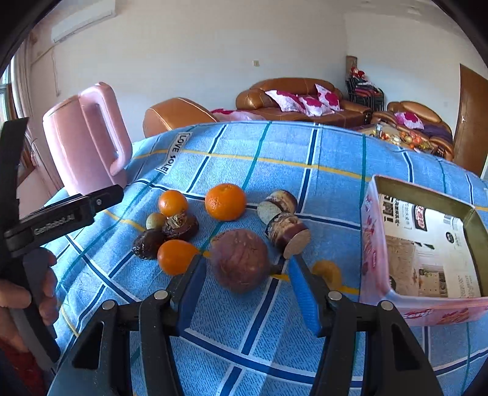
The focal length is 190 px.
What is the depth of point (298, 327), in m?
0.112
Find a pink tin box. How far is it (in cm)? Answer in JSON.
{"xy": [375, 243], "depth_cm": 12.4}
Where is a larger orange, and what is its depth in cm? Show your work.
Pixel: (224, 201)
Edge pixels: (204, 202), (246, 202)
Apparent size = 246 - 204 = 42 px
Real size ~ 4.6 cm
Distance = focal length * real size / apparent size = 190 * 4.6 / 42 = 20.8 cm
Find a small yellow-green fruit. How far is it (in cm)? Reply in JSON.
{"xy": [155, 219], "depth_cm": 19.7}
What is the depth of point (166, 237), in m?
0.184
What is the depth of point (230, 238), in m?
0.132
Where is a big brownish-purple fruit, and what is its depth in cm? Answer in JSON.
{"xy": [239, 260], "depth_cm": 12.2}
